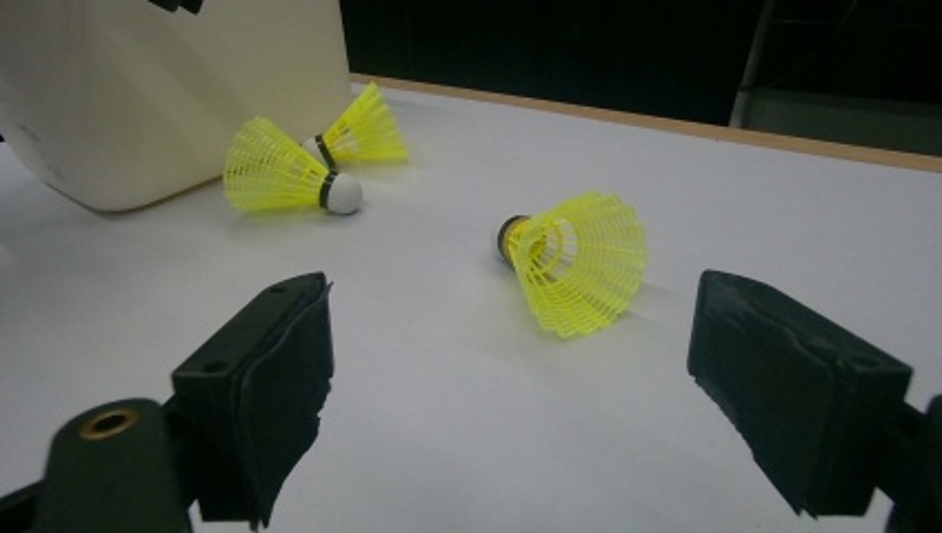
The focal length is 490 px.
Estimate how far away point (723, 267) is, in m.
0.258
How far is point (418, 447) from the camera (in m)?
0.173
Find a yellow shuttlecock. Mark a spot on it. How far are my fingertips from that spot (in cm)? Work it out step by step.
Where the fingertips would meet: pixel (508, 294), depth ≈ 11.2 cm
Yellow shuttlecock: pixel (574, 252), depth ≈ 25.8 cm
Forward = object depth − fingertip depth = 25.8 − 11.2 = 14.6 cm
Right of the fingertips ≈ 4.7 cm
Down from the fingertips ≈ -1.4 cm
Straight-line distance = √(forward² + right² + down²) = √(14.6² + 4.7² + (-1.4)²) = 15.4 cm
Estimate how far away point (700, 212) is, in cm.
30.9
